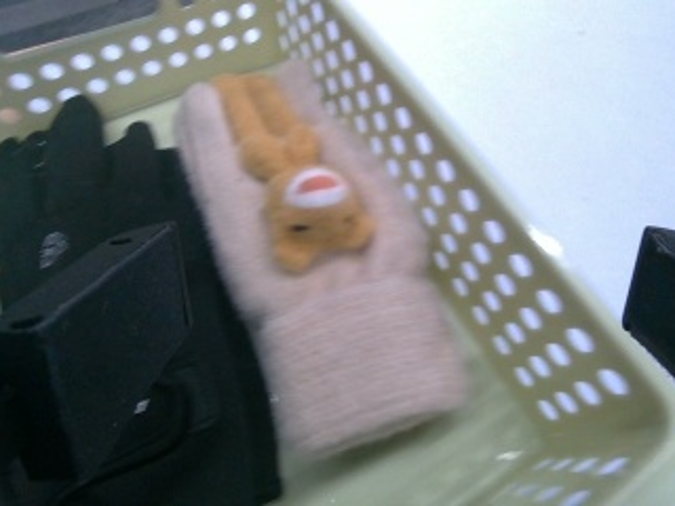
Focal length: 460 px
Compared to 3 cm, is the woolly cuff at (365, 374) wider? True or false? true
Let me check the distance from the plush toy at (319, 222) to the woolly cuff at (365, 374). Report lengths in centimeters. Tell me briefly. ~5.8 cm
